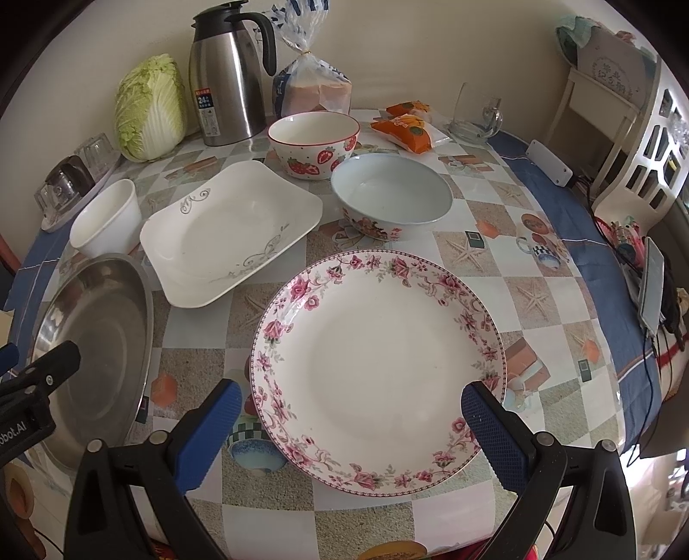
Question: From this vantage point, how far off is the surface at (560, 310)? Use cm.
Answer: 22 centimetres

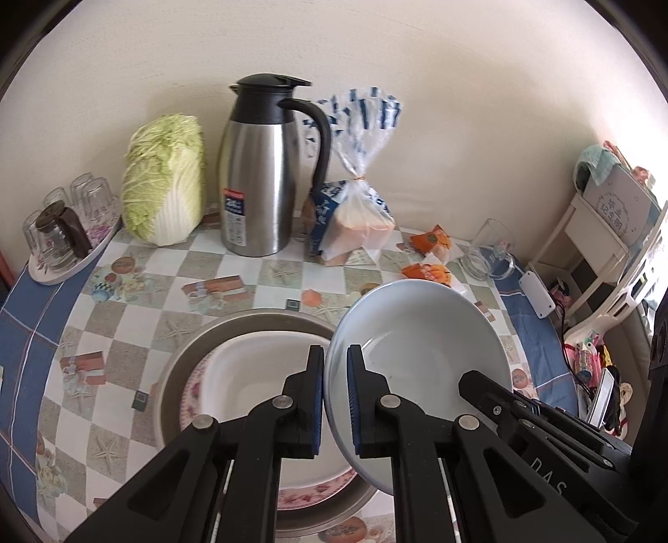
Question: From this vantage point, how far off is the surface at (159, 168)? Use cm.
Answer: 25 centimetres

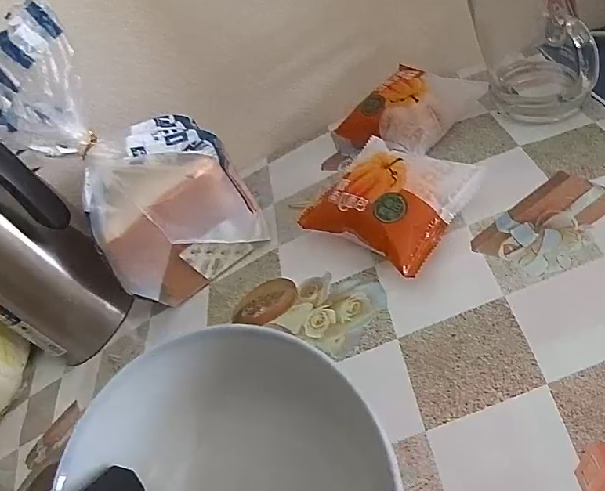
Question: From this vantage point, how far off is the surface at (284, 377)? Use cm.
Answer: 14 centimetres

